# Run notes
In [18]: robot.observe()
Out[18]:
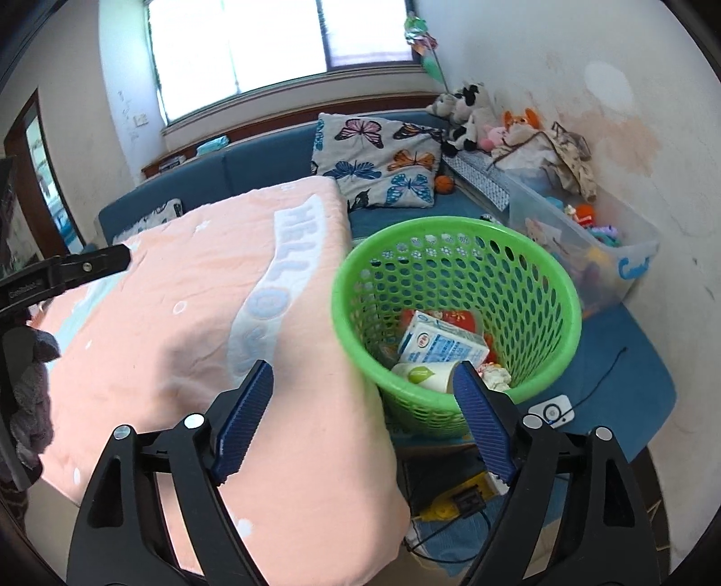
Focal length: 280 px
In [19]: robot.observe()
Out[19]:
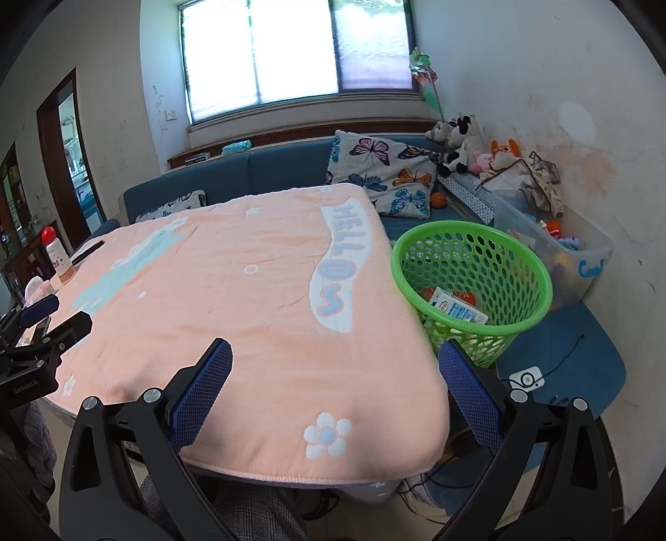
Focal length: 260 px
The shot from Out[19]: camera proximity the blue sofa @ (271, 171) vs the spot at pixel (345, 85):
the blue sofa @ (271, 171)
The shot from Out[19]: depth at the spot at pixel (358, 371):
24.6 centimetres
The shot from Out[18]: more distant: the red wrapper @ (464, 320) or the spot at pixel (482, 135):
the spot at pixel (482, 135)
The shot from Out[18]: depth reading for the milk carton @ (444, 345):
33.1 centimetres
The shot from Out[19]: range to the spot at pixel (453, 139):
117.7 centimetres
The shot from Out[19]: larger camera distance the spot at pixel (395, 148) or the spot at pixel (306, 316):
the spot at pixel (395, 148)
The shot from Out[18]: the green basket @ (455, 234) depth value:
36.7 centimetres
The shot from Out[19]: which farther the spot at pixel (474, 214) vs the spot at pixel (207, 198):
the spot at pixel (207, 198)
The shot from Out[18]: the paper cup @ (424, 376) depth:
28.0 centimetres
